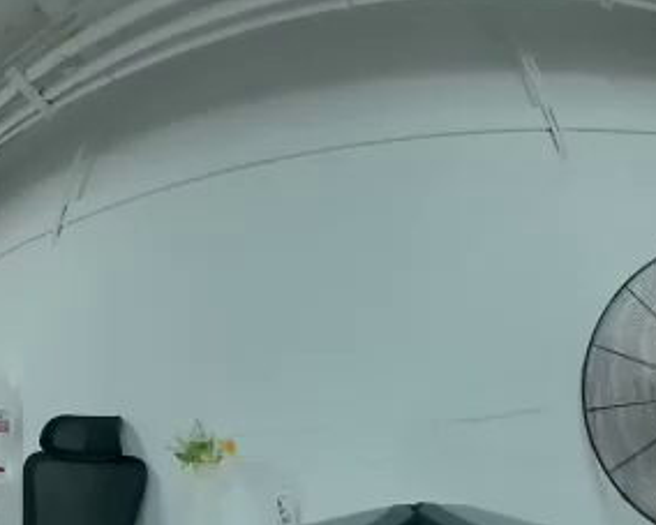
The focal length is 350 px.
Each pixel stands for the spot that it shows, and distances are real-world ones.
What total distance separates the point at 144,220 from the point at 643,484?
2.110 metres

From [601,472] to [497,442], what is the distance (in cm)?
33.8

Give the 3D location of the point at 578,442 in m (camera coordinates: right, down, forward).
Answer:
(0.710, 0.495, 0.739)

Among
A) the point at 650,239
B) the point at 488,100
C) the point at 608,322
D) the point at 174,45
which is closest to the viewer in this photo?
the point at 608,322

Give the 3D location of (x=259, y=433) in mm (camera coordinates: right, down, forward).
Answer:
(-231, 525, 1016)

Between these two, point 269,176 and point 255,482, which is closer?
point 255,482

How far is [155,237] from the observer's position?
1523mm

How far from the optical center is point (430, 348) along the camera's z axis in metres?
0.990

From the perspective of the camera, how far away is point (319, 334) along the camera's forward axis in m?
1.108

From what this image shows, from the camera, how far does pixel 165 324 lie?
130.3cm

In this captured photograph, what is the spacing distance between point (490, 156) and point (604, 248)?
54.6cm

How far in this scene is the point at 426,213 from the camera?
1.206 m

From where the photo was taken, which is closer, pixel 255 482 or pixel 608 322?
pixel 608 322

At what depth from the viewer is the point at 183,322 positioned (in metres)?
1.280

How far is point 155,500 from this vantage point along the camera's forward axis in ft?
3.308

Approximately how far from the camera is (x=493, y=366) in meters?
0.912

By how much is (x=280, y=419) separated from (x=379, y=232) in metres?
0.706

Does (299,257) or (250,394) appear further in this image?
(299,257)

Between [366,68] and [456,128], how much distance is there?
2.002ft

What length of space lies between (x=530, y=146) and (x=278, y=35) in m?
1.615

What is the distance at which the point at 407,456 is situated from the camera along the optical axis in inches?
34.02

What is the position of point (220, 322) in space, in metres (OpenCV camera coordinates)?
(-0.385, 0.203, 1.233)

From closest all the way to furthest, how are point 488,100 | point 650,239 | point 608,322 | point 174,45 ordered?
point 608,322, point 650,239, point 488,100, point 174,45
